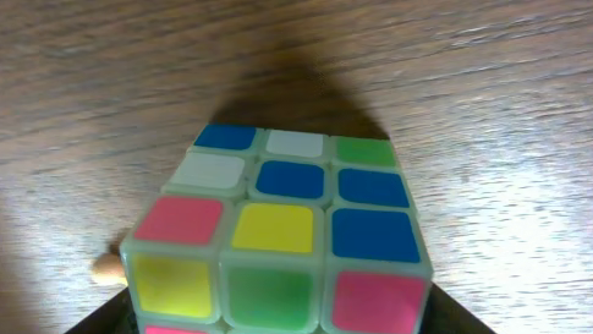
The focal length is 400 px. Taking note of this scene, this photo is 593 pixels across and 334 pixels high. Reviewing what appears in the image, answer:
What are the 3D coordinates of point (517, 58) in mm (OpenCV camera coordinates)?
(57, -28, 105)

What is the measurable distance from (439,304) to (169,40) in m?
0.09

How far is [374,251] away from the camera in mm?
74

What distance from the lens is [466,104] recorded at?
0.11m

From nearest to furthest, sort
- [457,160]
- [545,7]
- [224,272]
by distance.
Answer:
1. [224,272]
2. [545,7]
3. [457,160]

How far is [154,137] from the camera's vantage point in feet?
0.40

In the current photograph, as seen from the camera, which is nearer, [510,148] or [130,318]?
[130,318]

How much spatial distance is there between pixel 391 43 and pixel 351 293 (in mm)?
66

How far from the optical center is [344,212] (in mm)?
84

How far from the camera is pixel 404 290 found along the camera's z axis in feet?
0.24

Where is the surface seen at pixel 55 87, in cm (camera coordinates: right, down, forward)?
(-7.4, -2.5, 11.7)

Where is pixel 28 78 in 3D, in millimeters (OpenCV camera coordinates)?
(-83, -27, 116)

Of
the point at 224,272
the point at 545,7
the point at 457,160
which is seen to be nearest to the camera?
the point at 224,272

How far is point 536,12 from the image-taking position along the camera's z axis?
100 millimetres

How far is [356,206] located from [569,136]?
2.79 inches

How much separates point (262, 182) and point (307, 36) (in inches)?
1.68

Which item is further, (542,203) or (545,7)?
(542,203)

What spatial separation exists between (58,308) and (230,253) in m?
0.14

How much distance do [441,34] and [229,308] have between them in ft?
0.28

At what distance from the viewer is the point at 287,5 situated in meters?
0.10

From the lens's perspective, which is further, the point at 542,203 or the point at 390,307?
the point at 542,203

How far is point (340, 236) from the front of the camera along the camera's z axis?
0.253 ft

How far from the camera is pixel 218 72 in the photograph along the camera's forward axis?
0.11 metres
